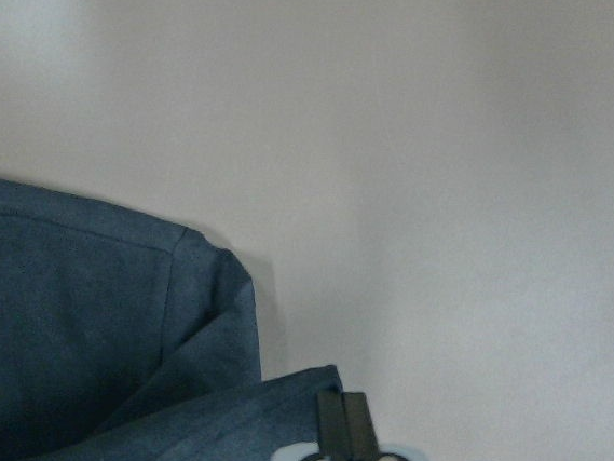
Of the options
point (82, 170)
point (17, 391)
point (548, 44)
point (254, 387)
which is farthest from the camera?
point (548, 44)

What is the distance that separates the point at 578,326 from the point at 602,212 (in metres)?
0.070

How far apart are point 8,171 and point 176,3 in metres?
0.139

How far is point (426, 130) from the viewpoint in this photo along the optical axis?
29.6 cm

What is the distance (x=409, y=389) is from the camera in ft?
0.838

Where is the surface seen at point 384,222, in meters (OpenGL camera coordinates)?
(0.043, 0.004, -0.279)

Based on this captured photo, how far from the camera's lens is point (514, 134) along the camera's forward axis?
299mm

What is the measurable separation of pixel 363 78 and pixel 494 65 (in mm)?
83

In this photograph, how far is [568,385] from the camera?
0.863 ft

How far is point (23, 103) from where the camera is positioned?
0.282 metres

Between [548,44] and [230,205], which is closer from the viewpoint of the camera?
[230,205]

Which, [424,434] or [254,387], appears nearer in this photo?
[254,387]

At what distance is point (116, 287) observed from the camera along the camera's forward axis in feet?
0.815

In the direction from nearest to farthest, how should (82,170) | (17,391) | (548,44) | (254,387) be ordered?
1. (254,387)
2. (17,391)
3. (82,170)
4. (548,44)

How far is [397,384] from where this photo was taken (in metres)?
0.255

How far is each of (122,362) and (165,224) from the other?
71 mm

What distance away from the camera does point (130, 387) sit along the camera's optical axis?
23.8 cm

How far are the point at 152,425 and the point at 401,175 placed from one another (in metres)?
0.187

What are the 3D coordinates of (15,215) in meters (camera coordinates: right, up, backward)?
(-0.148, 0.008, -0.252)

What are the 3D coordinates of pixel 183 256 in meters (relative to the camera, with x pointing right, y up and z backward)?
(-0.063, -0.013, -0.254)

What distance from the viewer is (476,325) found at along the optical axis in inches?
10.51

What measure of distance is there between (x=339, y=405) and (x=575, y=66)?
28.2cm

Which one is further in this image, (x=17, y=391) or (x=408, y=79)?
(x=408, y=79)
